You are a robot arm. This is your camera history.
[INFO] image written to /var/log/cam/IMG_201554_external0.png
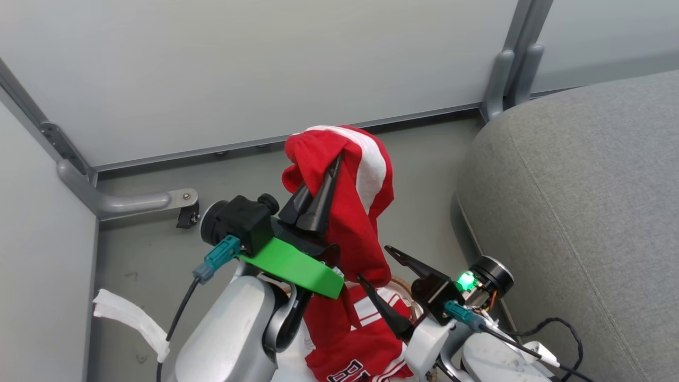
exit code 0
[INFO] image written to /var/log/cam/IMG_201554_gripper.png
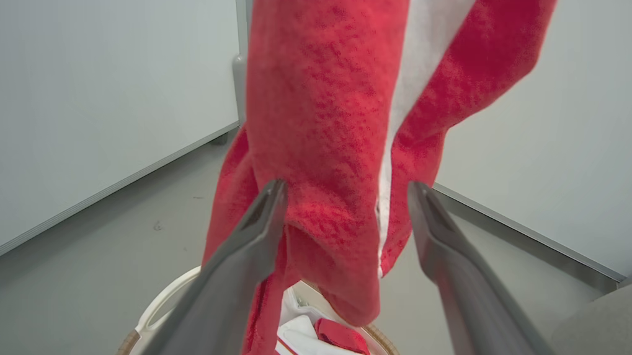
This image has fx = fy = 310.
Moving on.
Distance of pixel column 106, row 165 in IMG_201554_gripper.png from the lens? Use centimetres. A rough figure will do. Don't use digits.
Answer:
fifty-six centimetres
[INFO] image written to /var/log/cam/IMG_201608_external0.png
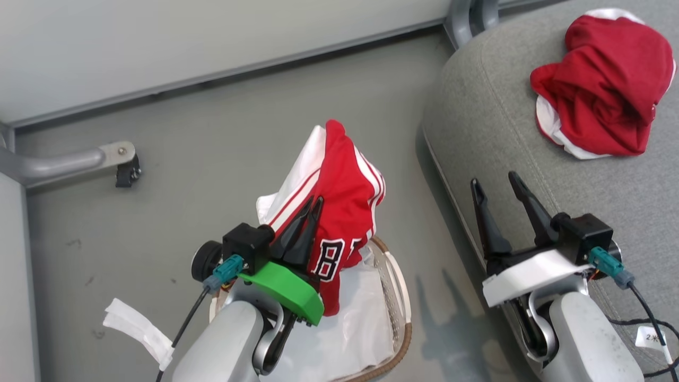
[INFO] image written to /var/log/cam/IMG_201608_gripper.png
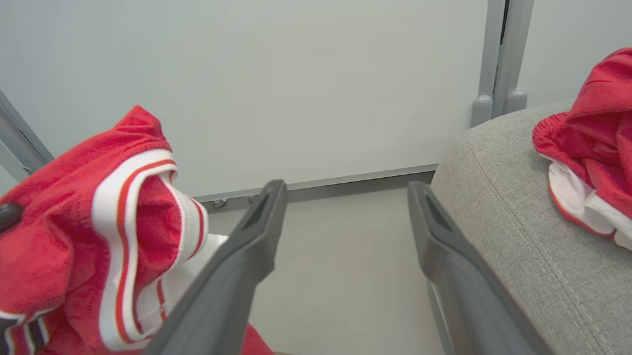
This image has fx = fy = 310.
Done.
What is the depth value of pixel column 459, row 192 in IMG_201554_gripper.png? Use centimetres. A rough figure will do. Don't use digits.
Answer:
sixty-seven centimetres
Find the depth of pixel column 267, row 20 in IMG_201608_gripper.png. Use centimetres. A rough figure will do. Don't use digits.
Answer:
fifty-two centimetres
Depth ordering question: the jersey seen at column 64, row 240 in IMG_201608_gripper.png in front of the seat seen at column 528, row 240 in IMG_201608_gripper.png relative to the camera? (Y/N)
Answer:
Y
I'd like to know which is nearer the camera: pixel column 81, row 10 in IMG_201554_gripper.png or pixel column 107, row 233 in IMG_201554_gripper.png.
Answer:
pixel column 81, row 10 in IMG_201554_gripper.png
